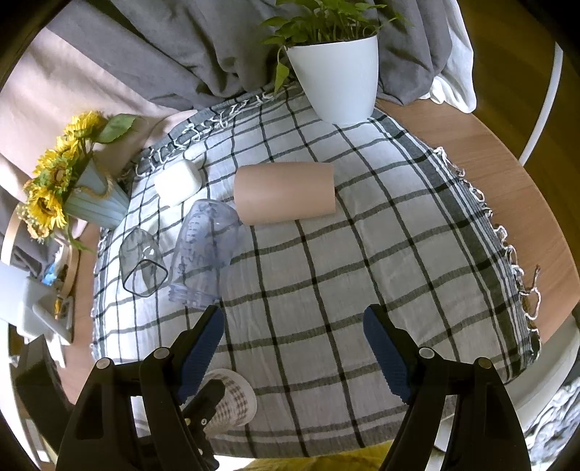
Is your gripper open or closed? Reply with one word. Open
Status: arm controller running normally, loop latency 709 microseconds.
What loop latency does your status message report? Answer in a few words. 709 microseconds
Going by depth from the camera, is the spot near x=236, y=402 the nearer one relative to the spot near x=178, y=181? Yes
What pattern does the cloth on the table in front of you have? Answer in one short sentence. The cloth has a grid of dark lines on a pale grey background.
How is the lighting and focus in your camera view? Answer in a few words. Bright and mostly sharp
